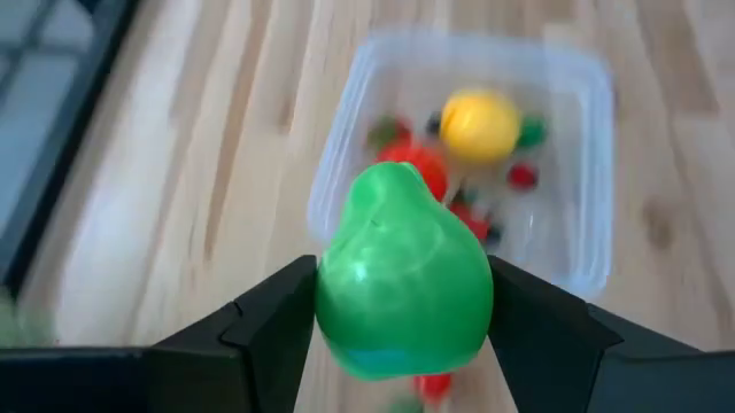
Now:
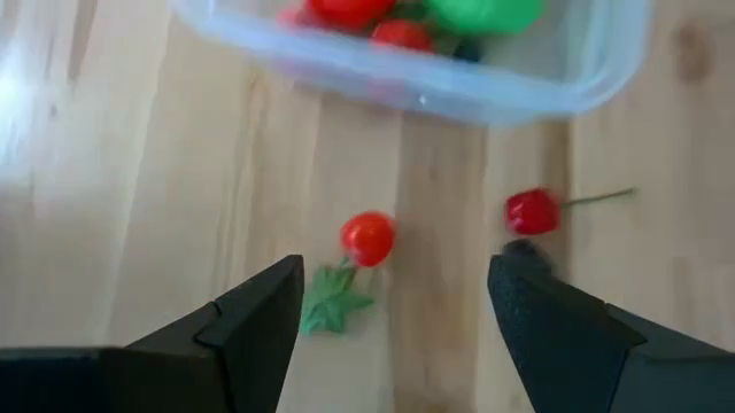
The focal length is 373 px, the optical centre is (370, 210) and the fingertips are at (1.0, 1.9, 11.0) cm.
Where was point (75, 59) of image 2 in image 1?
[209, 237]
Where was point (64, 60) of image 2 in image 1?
[202, 239]
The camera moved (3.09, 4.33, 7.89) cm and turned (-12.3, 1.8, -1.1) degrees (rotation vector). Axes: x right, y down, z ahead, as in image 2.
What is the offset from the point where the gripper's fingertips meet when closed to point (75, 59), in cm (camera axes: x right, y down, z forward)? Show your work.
Match in image 1: (209, 237)
Lens distortion: small
Without the rotation = (209, 237) rotated by (12.3, -1.8, 1.1) degrees = (194, 153)
Shift in x = 194 - 75 = 119 px
Pixels from centre = 194 - 370 = -176 px
Depth = (focal length * move right - pixels from centre * move ahead) / shift = (373 * 3.09 - (-176) * 7.89) / 119 = (1152.57 - (-1388.64)) / 119 = 2541.21 / 119 = 21.4 cm
Right of the camera ≈ -17.2 cm
Down from the camera ≈ -8.8 cm
Offset = (right, down, depth) - fingertips = (-17.2, -8.8, 21.4) - (1.0, 1.9, 11.0) = (-18.2, -10.7, 10.4) cm
If I closed now, would that point be between the fingertips? no
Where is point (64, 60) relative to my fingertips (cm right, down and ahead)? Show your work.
Match in image 1: (202, 239)
Lens distortion: small
Without the rotation = (202, 239) rotated by (12.3, -1.8, 1.1) degrees = (187, 155)
Shift in x = 187 - 64 = 123 px
Pixels from centre = 187 - 370 = -183 px
Depth = (focal length * move right - pixels from centre * move ahead) / shift = (373 * 3.09 - (-183) * 7.89) / 123 = (1152.57 - (-1443.87)) / 123 = 2596.44 / 123 = 21.1 cm
Right of the camera ≈ -17.5 cm
Down from the camera ≈ -8.6 cm
Offset = (right, down, depth) - fingertips = (-17.5, -8.6, 21.1) - (1.0, 1.9, 11.0) = (-18.5, -10.5, 10.1) cm
If I closed now, would that point be between the fingertips? no
